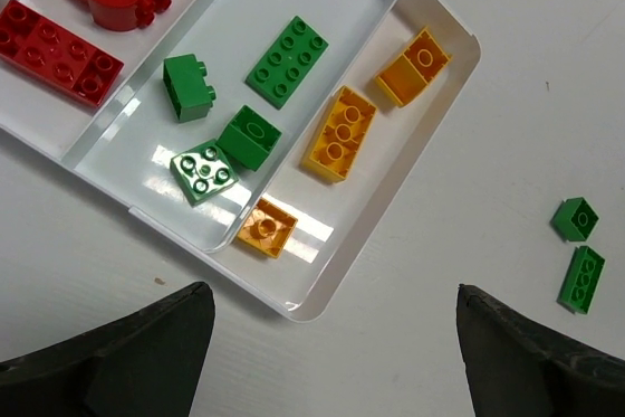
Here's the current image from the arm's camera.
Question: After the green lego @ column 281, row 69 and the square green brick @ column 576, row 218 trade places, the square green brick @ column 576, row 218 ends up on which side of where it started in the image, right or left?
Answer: Left

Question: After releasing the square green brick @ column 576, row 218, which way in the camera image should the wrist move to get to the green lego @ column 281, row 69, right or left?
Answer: Left

